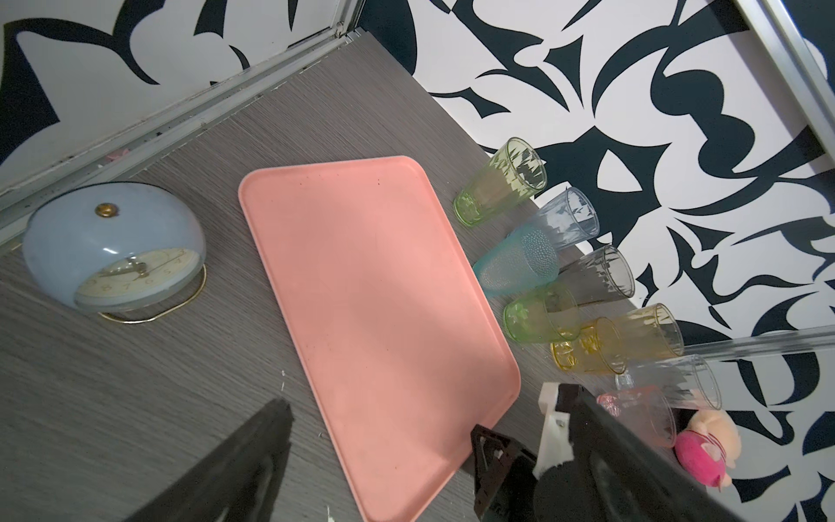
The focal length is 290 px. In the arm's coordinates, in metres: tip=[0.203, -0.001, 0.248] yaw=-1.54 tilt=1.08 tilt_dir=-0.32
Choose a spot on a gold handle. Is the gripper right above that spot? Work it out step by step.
Gold handle: at (128, 321)
Spot straight below the gripper: (284, 424)
Gap right in the picture ≈ -0.134 m
Gap up in the picture ≈ 0.068 m
Picture right, in the arm's axes = (cos(yaw), sin(yaw)) = (cos(-1.54), sin(-1.54)) = (0.031, -1.000)
Picture up, in the arm's axes = (-sin(yaw), cos(yaw)) = (1.000, 0.031)
Move = gap right · picture right + gap up · picture up = -0.134 · (0.031, -1.000) + 0.068 · (1.000, 0.031) = (0.064, 0.136) m
New position = tip + move = (0.203, -0.001) + (0.064, 0.136) = (0.267, 0.135) m
Distance to move = √(0.064² + 0.136²) = 0.150 m
Lined up (within 0.02 m)? 0.150 ≥ 0.02, so no
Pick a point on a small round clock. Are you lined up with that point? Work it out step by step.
Small round clock: at (114, 243)
Spot straight below the gripper: (284, 424)
Gap right in the picture ≈ -0.134 m
Gap up in the picture ≈ 0.090 m
Picture right, in the arm's axes = (cos(yaw), sin(yaw)) = (cos(-1.54), sin(-1.54)) = (0.031, -1.000)
Picture up, in the arm's axes = (-sin(yaw), cos(yaw)) = (1.000, 0.031)
Move = gap right · picture right + gap up · picture up = -0.134 · (0.031, -1.000) + 0.090 · (1.000, 0.031) = (0.086, 0.137) m
New position = tip + move = (0.203, -0.001) + (0.086, 0.137) = (0.289, 0.136) m
Distance to move = √(0.086² + 0.137²) = 0.162 m
Lined up (within 0.02 m)? 0.162 ≥ 0.02, so no
